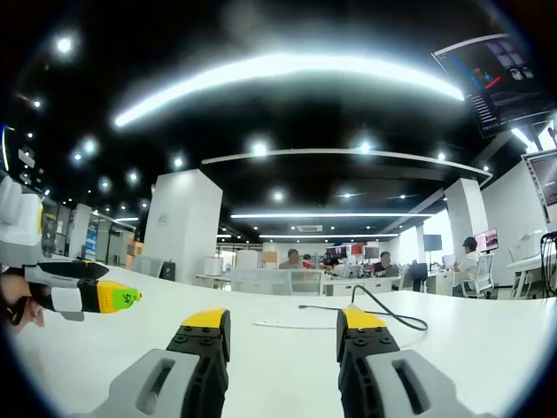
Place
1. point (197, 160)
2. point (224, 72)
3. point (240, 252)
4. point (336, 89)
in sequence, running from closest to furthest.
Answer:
point (224, 72), point (336, 89), point (240, 252), point (197, 160)

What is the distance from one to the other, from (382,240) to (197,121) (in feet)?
20.141

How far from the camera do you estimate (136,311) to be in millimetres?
330

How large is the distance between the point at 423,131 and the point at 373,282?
2464mm

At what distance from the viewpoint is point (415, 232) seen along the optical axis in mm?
5290

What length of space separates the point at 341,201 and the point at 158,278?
4628mm

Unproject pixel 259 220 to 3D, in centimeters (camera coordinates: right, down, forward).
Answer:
(-53.7, 32.0, 540.3)

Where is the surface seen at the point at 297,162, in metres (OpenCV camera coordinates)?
(0.353, -0.853, 3.352)

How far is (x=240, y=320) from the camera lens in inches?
17.63

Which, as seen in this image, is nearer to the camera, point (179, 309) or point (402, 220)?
point (179, 309)

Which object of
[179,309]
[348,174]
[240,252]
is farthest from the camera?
[348,174]

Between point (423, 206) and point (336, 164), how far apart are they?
12.074ft

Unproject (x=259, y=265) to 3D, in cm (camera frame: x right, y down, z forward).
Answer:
(-27.2, 77.8, 250.9)

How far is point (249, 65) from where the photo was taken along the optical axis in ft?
4.245

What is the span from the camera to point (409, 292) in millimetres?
759

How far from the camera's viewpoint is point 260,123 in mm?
2554

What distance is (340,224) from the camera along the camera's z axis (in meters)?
5.575

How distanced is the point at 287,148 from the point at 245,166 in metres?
0.938

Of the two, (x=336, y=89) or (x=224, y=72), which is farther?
(x=336, y=89)

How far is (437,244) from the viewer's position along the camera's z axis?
2.866 m

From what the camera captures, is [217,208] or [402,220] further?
[402,220]

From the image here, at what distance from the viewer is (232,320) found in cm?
44.1

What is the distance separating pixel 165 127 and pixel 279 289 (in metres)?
2.950
